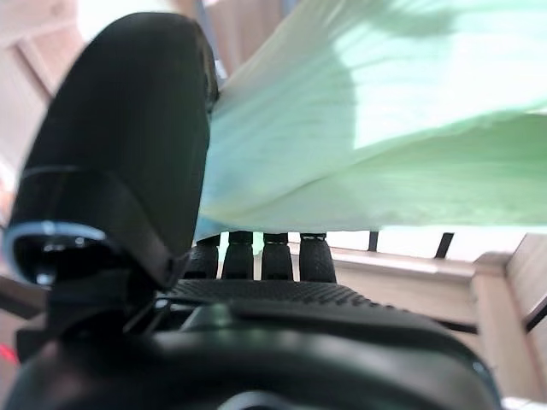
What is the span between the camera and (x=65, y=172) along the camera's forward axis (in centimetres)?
4.7

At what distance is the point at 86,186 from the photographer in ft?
0.153

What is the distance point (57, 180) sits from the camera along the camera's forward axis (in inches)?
1.82

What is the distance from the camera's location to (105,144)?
0.050m

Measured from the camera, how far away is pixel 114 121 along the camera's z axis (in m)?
0.052

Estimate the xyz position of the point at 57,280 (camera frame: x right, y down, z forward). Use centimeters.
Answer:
(-3.7, 1.4, 5.1)

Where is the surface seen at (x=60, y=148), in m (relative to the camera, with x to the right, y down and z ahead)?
(-0.035, -0.011, 0.048)

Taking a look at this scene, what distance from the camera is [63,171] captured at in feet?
0.154

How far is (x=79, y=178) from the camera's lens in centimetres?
4.7

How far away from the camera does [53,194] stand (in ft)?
0.149

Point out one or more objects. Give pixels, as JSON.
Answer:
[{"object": "pale green cabbage", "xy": [367, 128]}]
